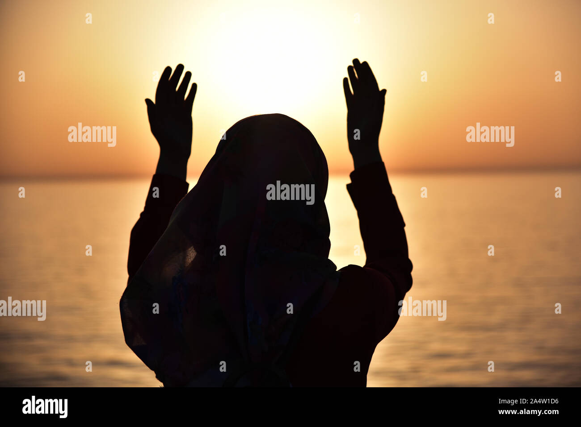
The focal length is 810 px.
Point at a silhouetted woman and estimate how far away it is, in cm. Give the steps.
Position in the image: (261, 251)
Opposite edges: (220, 384), (354, 61)
Size in the image = sqrt((354 - 220)**2 + (384 - 61)**2) = 350 px
Physical size ~ 69.0 cm
Depth = focal length * physical size / size in the image = 810 * 69.0 / 350 = 159.7 cm
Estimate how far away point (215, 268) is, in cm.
157.4
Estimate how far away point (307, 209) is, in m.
1.590
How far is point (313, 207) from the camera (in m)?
1.591
